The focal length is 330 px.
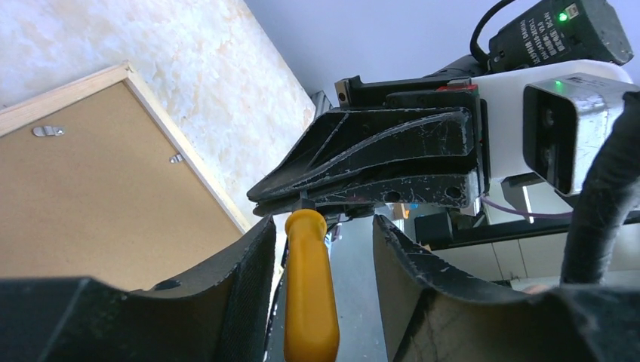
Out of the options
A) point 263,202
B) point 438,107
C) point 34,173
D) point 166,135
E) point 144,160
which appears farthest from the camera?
point 166,135

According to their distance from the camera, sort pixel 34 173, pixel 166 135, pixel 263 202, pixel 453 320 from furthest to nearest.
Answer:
1. pixel 166 135
2. pixel 34 173
3. pixel 263 202
4. pixel 453 320

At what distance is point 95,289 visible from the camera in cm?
3.6

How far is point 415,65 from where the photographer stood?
2.352 feet

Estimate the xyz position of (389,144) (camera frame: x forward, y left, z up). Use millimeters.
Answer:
(171, -33, 19)

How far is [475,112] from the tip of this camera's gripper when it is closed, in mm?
92

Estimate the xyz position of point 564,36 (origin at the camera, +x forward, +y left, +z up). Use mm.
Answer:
(177, -131, 80)

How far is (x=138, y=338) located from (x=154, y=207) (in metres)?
0.331

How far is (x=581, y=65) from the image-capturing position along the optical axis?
0.159m

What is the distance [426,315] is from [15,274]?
0.973 feet

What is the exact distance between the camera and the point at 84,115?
298 mm

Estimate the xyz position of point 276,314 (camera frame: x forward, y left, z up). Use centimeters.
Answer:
(47.4, 7.1, -19.5)

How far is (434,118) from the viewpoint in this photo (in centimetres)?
15.9

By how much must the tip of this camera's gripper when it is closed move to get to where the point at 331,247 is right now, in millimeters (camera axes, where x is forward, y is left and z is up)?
(516, -13, -117)

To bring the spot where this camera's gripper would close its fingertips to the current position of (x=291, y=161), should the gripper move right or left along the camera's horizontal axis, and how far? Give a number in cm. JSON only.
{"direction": "left", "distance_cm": 2.1}

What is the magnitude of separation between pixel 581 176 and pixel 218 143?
418 millimetres

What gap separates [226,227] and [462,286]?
0.384 m

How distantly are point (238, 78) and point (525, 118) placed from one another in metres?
0.467

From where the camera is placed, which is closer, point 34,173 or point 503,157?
point 503,157

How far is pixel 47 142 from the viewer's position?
0.879 feet

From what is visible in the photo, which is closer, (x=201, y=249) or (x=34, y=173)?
(x=34, y=173)

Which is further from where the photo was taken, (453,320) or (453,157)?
(453,157)

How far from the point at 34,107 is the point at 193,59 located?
9.04 inches

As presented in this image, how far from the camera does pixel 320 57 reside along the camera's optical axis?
28.64 inches

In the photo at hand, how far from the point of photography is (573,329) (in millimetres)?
33

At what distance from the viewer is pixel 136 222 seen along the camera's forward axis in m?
0.317

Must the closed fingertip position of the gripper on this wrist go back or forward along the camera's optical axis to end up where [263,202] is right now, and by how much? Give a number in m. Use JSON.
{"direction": "forward", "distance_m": 0.039}
